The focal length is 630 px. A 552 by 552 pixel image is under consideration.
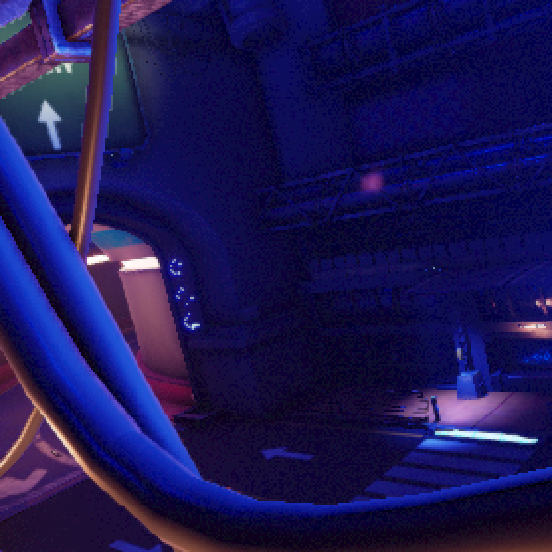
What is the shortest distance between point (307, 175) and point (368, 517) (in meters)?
32.2

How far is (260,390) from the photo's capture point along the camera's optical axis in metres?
31.1

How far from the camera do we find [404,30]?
2783cm

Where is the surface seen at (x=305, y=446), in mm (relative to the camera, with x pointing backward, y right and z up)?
(-26428, 1427, -7041)

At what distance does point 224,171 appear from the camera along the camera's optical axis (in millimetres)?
31240

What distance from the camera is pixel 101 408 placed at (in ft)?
7.25

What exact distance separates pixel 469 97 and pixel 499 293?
9.45 m

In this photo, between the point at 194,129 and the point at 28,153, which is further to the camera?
the point at 194,129

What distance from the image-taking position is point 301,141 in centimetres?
3280

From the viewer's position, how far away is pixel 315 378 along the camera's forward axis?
3352 centimetres

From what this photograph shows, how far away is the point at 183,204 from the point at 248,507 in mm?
28405

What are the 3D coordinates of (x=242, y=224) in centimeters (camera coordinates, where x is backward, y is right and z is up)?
(-3168, -131, 248)

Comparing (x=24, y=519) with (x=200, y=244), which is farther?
(x=200, y=244)

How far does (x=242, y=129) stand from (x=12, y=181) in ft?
99.2

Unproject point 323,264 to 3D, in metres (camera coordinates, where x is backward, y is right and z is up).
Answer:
(-31.83, 2.60, 0.59)

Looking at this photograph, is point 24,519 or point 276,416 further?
point 276,416

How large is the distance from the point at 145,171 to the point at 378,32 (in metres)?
12.1

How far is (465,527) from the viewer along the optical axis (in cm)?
111

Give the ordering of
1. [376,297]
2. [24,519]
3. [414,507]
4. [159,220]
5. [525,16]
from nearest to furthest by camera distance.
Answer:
[414,507] → [525,16] → [24,519] → [376,297] → [159,220]

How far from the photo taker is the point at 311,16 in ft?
106

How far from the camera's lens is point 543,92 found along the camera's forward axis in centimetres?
3227

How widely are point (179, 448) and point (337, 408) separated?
27725 mm

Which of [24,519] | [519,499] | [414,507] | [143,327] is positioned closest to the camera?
[519,499]
